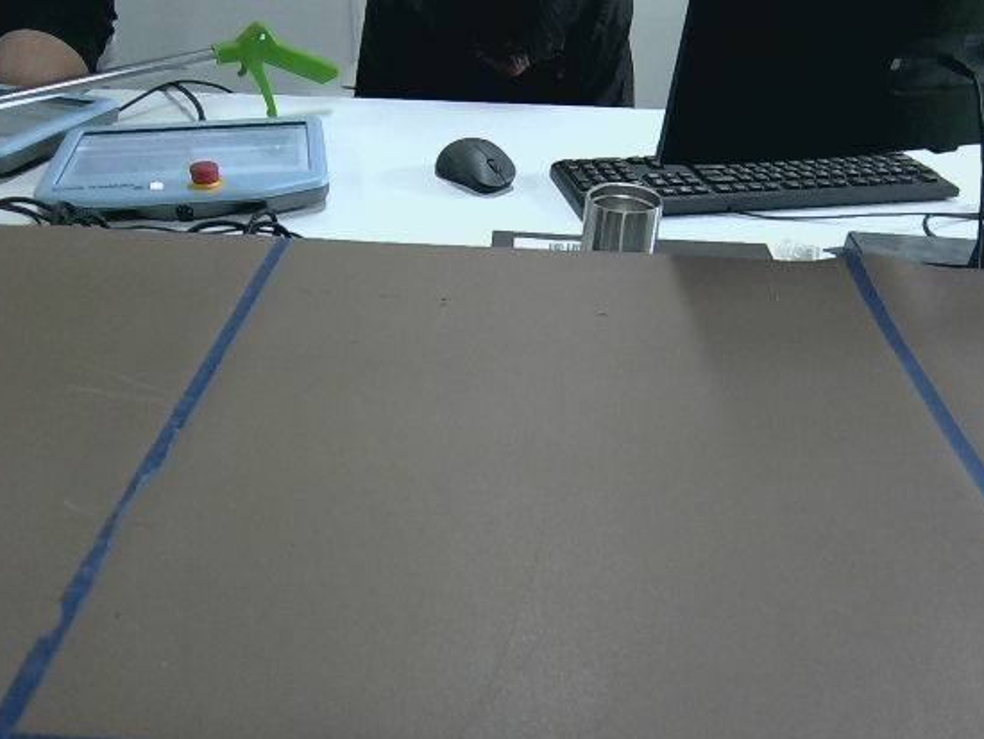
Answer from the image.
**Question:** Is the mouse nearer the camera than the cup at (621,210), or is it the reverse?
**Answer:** cup

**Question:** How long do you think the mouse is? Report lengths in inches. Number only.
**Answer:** 3.5

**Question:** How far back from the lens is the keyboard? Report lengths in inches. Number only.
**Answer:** 36.2

